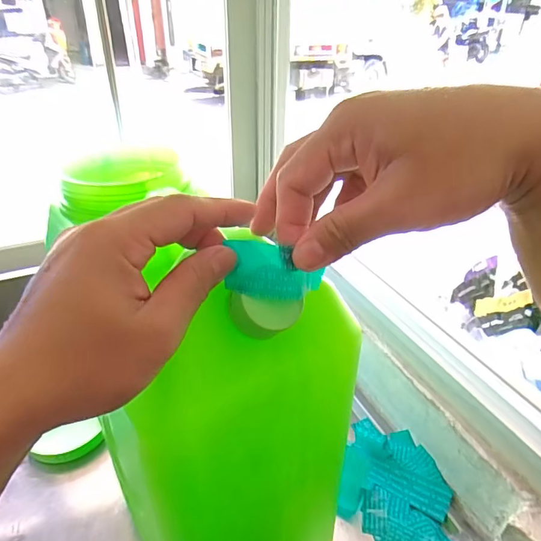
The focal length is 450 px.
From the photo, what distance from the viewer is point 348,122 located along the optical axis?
0.20 meters

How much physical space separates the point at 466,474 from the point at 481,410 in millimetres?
85

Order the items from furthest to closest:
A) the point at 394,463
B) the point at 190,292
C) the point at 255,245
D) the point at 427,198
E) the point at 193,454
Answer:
1. the point at 394,463
2. the point at 193,454
3. the point at 255,245
4. the point at 190,292
5. the point at 427,198

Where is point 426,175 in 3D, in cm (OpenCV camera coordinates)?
(6.3, -3.9, 18.1)

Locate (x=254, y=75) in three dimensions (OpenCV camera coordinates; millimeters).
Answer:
(-28, -347, 794)

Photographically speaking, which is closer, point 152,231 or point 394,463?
point 152,231

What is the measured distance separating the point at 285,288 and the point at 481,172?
4.16 inches

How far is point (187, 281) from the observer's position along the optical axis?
211mm

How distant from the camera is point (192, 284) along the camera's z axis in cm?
21.2

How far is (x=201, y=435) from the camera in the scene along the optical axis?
0.25 metres

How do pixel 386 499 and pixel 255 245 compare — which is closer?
pixel 255 245

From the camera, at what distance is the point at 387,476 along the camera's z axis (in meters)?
0.58

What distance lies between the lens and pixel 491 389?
1.641 feet

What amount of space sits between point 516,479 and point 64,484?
1.772 feet

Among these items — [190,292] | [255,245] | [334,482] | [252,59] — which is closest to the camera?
[190,292]

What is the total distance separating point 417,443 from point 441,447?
0.05 meters

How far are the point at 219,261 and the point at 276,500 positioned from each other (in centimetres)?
19.2

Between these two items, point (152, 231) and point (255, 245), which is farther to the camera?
point (255, 245)

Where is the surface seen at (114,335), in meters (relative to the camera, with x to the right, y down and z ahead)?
(-0.063, 0.026, 0.180)

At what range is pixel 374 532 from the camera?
0.53 metres

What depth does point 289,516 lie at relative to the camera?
345 mm

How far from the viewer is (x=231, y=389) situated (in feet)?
0.82

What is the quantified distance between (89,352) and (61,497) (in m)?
0.51
